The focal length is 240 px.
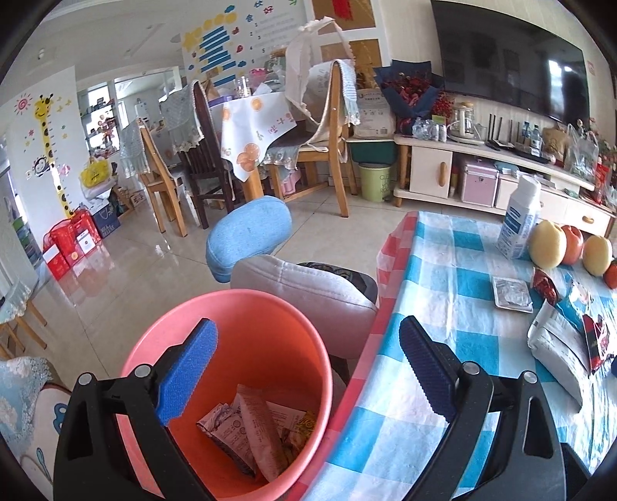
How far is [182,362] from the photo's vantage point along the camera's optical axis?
0.074 metres

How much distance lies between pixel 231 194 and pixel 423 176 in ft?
3.690

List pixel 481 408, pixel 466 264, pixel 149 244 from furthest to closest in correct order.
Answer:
pixel 149 244, pixel 466 264, pixel 481 408

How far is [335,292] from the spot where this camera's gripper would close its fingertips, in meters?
0.162

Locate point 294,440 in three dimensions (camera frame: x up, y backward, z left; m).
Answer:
(-0.246, -0.244, 0.020)

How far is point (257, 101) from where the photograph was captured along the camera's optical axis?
100.0cm

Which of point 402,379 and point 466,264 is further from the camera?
point 466,264

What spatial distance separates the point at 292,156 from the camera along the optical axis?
48.44 inches

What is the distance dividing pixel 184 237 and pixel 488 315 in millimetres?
1712

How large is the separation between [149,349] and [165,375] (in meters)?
0.195

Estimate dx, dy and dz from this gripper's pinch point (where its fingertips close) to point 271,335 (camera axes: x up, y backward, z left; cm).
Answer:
(-5.0, -11.0, 4.1)

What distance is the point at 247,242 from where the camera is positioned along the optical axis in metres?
0.500

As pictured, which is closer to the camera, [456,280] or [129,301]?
[456,280]

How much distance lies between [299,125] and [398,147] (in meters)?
0.603

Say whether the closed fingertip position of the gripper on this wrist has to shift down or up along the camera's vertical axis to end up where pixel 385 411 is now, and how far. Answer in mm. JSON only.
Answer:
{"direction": "down", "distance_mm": 100}

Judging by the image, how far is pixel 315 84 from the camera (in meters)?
1.162

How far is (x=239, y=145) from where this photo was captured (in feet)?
3.463

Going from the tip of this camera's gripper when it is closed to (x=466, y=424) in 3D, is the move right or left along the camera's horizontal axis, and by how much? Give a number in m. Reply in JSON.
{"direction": "right", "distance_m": 0.044}

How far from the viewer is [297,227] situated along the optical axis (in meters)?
1.380

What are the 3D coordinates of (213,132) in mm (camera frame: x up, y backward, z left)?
(626, -1029, 495)

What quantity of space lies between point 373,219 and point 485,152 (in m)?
0.801

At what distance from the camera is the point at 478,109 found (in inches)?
39.68

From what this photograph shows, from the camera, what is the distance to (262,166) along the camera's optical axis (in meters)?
1.353

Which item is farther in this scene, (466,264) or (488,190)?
(488,190)

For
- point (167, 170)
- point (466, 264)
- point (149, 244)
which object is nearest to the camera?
point (466, 264)

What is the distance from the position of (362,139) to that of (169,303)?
56.22 inches

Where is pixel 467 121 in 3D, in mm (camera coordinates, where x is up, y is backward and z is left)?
(754, -965, -886)
